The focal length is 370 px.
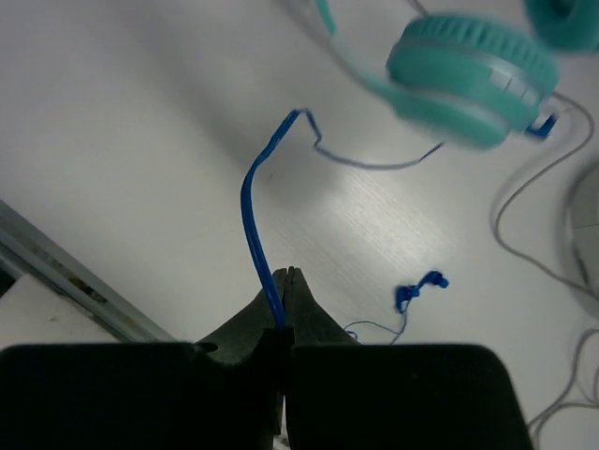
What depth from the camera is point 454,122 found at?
0.188m

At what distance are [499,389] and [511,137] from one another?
488 mm

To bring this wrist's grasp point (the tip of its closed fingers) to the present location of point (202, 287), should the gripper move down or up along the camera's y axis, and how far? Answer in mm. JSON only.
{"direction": "down", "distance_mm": 42}

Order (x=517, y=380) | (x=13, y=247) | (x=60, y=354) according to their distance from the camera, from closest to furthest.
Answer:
(x=60, y=354)
(x=13, y=247)
(x=517, y=380)

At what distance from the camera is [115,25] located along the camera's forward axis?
1.174ft

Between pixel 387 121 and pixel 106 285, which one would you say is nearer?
pixel 106 285

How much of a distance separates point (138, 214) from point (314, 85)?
8.91 inches

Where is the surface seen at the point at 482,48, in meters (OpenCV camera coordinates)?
(0.084, -0.083, 0.170)

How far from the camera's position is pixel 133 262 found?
36.5 cm

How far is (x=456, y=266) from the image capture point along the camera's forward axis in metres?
0.430

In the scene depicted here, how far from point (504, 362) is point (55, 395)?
0.513 m

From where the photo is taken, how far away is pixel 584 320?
46.2cm

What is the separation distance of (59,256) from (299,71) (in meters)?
0.304

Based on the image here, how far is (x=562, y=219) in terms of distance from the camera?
0.455m

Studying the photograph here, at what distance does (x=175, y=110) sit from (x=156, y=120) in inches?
0.83

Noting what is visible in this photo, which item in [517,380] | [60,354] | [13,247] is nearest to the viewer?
[60,354]

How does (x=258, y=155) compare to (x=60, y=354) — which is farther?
(x=258, y=155)

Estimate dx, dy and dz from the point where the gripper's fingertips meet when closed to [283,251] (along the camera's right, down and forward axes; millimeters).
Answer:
(-14, 6, 244)

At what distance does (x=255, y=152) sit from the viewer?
38.5 centimetres

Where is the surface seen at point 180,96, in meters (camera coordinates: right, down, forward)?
(-0.122, -0.132, 0.371)

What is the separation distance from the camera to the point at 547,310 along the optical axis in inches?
17.82

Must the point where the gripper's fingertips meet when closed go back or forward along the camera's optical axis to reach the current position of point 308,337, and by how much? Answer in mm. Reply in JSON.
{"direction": "back", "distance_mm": 69}

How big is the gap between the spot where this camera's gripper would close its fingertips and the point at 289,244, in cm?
24.5

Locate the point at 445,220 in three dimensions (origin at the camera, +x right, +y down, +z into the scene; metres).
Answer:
(0.166, -0.008, 0.426)

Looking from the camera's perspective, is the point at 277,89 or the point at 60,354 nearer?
the point at 60,354

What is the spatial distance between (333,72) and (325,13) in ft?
0.210

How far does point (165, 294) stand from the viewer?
0.371 metres
